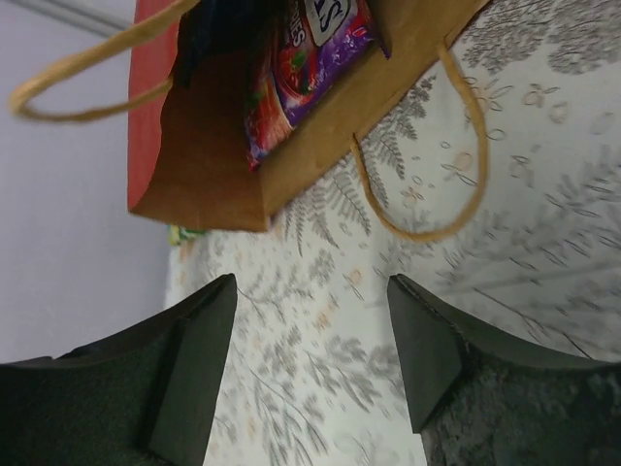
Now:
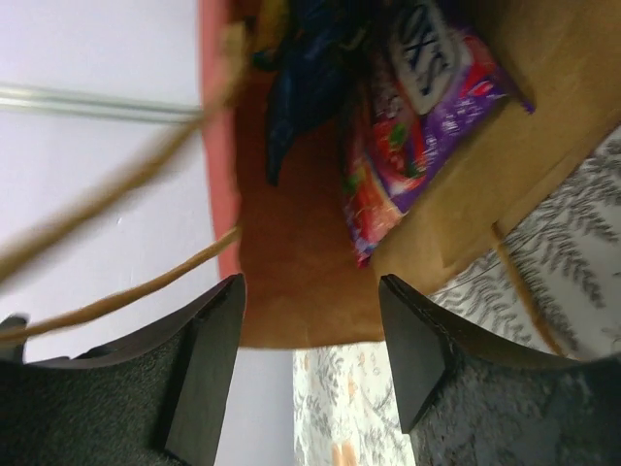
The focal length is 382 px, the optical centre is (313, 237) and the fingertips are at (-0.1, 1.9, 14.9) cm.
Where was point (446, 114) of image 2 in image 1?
[335, 48]
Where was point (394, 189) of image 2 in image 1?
[289, 103]
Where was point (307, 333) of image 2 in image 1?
[198, 217]
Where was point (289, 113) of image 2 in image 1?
[210, 25]
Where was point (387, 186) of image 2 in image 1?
[284, 100]
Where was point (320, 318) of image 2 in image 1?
[211, 208]
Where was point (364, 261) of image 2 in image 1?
[255, 167]
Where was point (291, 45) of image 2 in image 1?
out of view
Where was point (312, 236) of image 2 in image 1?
[213, 141]
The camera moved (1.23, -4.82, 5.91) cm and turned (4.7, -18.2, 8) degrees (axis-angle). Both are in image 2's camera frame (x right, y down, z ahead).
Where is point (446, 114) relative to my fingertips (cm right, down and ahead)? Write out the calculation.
In image 1: (335, 48)
Lens distortion: small
Corrected for the turn = (335, 48) rotated by (-4.7, 18.2, -8) degrees = (434, 66)
Shift in y = 66 − 114 = -48 px
Pixels from centre = 66 − 237 = -171 px
Depth = (focal length × move down − pixels from centre × move ahead) / shift = (382 × (-4.82) − (-171) × 5.91) / (-48) = (-1841.24 − (-1010.61)) / (-48) = -830.63 / (-48) = 17.3 cm
Right of the camera = (x − centre x) × depth / focal length = (446 − 313) × 17.3 / 382 = 6.0 cm
Down from the camera = (y − centre y) × depth / focal length = (114 − 237) × 17.3 / 382 = -5.6 cm
From the fingertips = (right, down, depth) − fingertips = (6.0, -5.6, 17.3) − (-0.1, 1.9, 14.9) = (6.1, -7.5, 2.4) cm
Would the fingertips close on that exact spot? no
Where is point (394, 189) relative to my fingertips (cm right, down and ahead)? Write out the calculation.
In image 1: (289, 103)
Lens distortion: small
Corrected for the turn = (289, 103) rotated by (-4.7, 18.2, -8) degrees = (395, 131)
Shift in y = 131 − 189 = -58 px
Pixels from centre = 131 − 237 = -106 px
Depth = (focal length × move down − pixels from centre × move ahead) / shift = (382 × (-4.82) − (-106) × 5.91) / (-58) = (-1841.24 − (-626.46)) / (-58) = -1214.78 / (-58) = 20.9 cm
Right of the camera = (x − centre x) × depth / focal length = (394 − 313) × 20.9 / 382 = 4.4 cm
Down from the camera = (y − centre y) × depth / focal length = (189 − 237) × 20.9 / 382 = -2.6 cm
From the fingertips = (right, down, depth) − fingertips = (4.4, -2.6, 20.9) − (-0.1, 1.9, 14.9) = (4.5, -4.5, 6.0) cm
Would the fingertips close on that exact spot? no
